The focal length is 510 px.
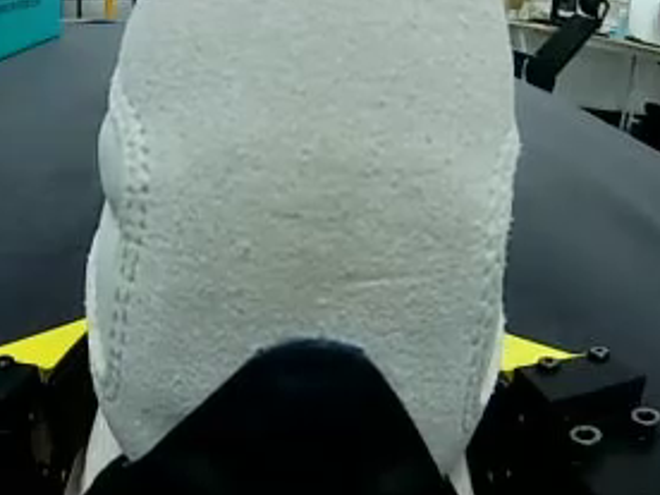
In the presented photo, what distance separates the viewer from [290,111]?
0.198ft

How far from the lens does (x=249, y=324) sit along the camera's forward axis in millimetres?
65

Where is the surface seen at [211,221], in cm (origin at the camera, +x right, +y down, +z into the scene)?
(-1.5, -0.3, 6.3)

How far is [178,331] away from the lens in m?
0.07

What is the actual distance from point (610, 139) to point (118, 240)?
0.47 m

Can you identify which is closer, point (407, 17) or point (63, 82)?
point (407, 17)

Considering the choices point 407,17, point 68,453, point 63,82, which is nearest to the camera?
point 407,17

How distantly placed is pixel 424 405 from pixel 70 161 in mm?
258

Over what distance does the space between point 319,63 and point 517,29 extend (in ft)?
10.23

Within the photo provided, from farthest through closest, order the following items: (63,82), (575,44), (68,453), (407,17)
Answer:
(575,44)
(63,82)
(68,453)
(407,17)

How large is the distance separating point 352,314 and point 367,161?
0.065 ft

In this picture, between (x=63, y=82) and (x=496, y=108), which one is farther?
(x=63, y=82)

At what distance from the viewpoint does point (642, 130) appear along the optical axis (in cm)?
286.3

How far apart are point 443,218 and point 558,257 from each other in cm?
18.4

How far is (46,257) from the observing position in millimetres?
180

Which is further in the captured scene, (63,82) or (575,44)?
(575,44)

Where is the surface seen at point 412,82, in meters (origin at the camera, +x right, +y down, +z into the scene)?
(0.011, -0.020, 0.061)

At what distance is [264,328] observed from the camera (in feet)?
0.21

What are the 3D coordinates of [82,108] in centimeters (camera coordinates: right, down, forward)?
(-19.2, -10.2, 34.8)

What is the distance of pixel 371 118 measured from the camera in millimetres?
61

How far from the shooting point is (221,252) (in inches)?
2.49

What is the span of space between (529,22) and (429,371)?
128.18 inches

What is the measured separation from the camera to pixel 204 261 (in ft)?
0.21
